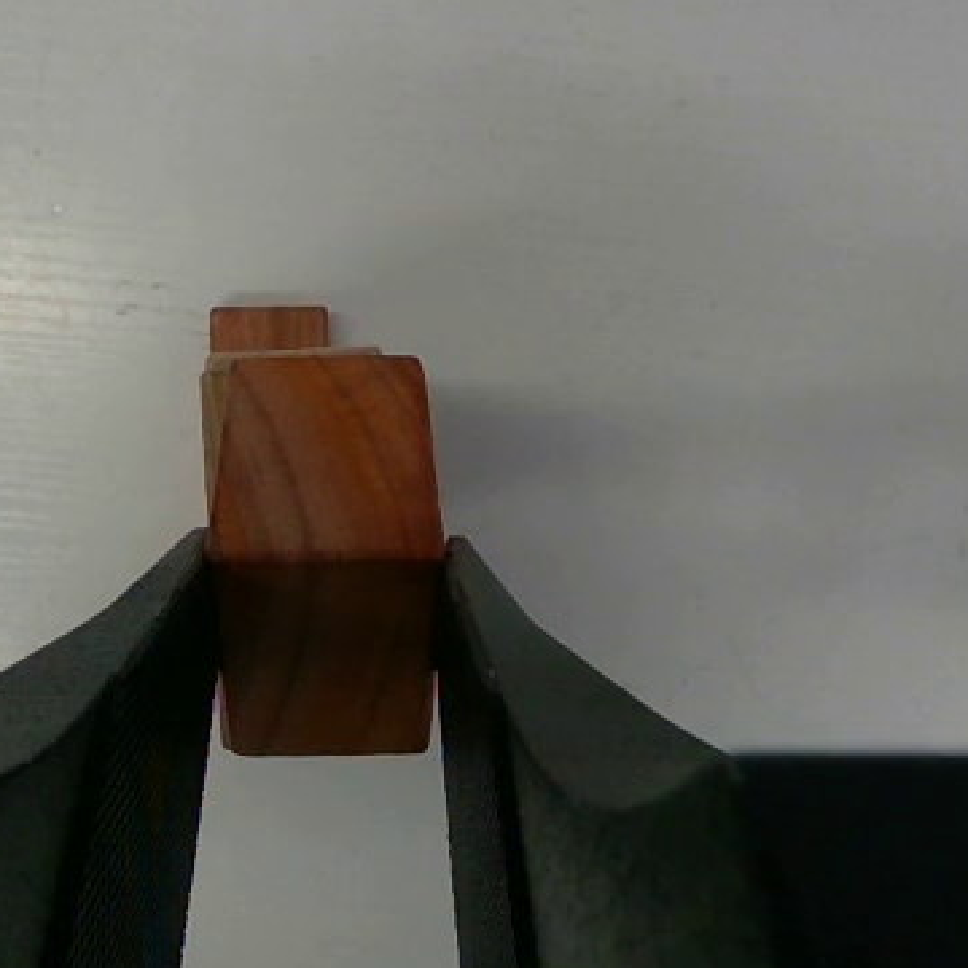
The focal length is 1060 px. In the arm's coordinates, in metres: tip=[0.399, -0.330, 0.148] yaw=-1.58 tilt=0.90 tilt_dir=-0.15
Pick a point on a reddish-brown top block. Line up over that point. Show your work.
Reddish-brown top block: at (321, 528)
Spot straight below the gripper: (328, 551)
Offset right in the image: about -0.002 m
Offset up in the image: about 0.004 m
Image right, in the arm's axes = (cos(yaw), sin(yaw)) = (cos(-1.58), sin(-1.58)) = (-0.009, -1.000)
Image up, in the arm's axes = (-sin(yaw), cos(yaw)) = (1.000, -0.009)
Move = offset right * image right + offset up * image up = -0.002 * (-0.009, -1.000) + 0.004 * (1.000, -0.009) = (0.004, 0.002) m
Target = tip + move = (0.399, -0.330) + (0.004, 0.002) = (0.403, -0.328) m
Distance to move = sqrt(0.004^2 + 0.002^2) = 0.004 m
Lined up before the move (within 0.02 m)? 0.004 < 0.02, so yes
